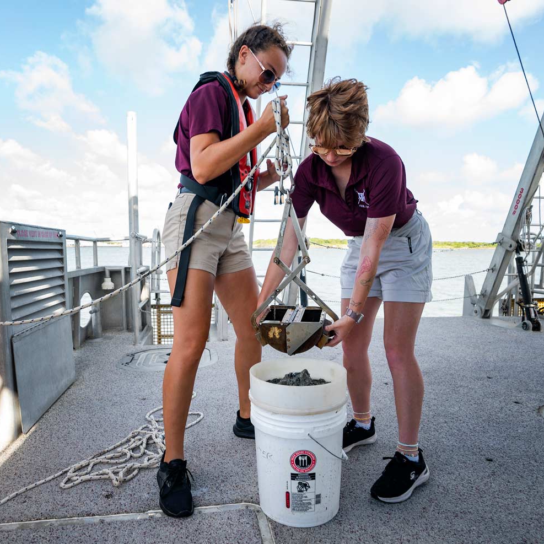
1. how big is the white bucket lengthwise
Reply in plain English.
My estimate is 0.54 metres.
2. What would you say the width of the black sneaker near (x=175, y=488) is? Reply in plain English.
My estimate is 0.11 metres.
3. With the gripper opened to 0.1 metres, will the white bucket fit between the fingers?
no
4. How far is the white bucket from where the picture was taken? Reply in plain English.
About 1.53 metres from the camera.
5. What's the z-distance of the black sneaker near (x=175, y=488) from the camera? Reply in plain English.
Approximately 1.70 metres.
